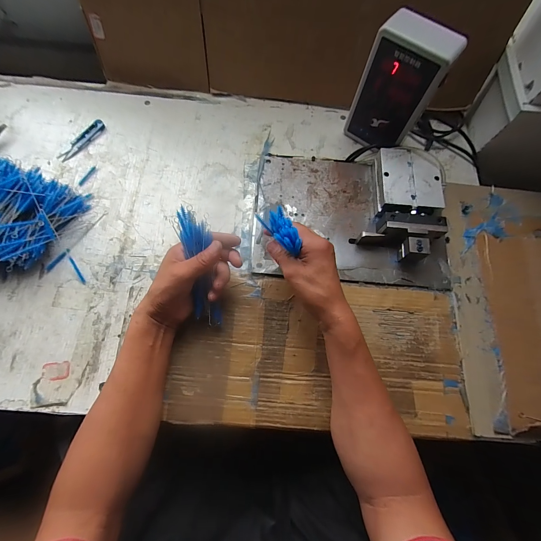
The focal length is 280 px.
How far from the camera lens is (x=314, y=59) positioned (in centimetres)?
53.4

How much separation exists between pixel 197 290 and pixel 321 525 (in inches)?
15.48

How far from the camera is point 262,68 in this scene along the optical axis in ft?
1.788

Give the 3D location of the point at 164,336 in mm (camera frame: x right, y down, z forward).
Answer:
(-140, 87, 358)

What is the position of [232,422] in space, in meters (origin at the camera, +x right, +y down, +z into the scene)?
(-0.052, 0.204, 0.365)

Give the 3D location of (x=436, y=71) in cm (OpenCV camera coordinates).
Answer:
(22.3, -26.8, 37.9)

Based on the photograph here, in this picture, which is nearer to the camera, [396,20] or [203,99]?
[396,20]

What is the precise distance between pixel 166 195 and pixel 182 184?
0.115 feet

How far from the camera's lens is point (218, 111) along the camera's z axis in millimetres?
561

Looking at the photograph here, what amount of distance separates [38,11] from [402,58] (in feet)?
2.519

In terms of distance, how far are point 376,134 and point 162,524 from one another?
71.7 centimetres

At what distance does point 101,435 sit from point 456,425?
0.449m

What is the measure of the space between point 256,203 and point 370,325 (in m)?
0.269

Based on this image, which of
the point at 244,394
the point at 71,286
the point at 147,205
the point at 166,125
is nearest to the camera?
the point at 244,394

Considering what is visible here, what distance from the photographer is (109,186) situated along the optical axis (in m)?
0.484

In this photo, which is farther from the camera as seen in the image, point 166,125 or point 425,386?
point 166,125

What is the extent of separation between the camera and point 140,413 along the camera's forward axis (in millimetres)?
326

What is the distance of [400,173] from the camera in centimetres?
45.9

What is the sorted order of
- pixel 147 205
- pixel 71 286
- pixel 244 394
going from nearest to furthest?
1. pixel 244 394
2. pixel 71 286
3. pixel 147 205

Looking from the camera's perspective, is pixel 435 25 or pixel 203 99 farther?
pixel 203 99

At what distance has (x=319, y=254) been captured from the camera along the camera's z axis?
1.064 feet

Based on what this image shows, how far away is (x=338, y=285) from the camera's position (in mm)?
341

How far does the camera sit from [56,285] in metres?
0.416
